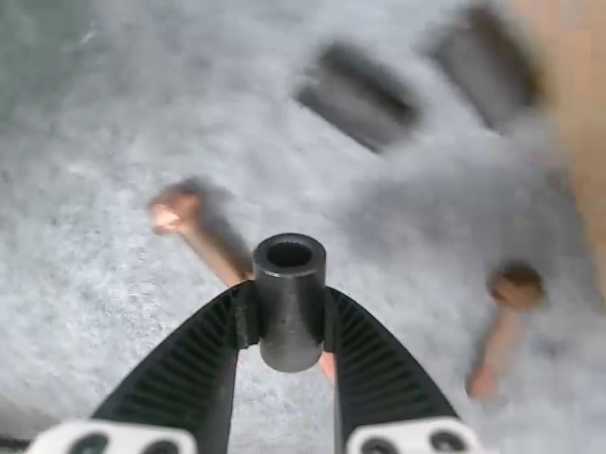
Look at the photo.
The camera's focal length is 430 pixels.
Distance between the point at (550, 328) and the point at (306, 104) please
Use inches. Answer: about 5.5 inches
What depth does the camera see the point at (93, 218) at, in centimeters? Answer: about 16.4 centimeters
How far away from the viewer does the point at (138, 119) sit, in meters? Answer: about 0.142 meters
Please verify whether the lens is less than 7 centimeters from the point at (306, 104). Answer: no
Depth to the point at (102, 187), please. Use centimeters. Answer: about 15.7 centimeters
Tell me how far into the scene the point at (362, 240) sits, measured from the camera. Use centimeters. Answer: about 16.2 centimeters
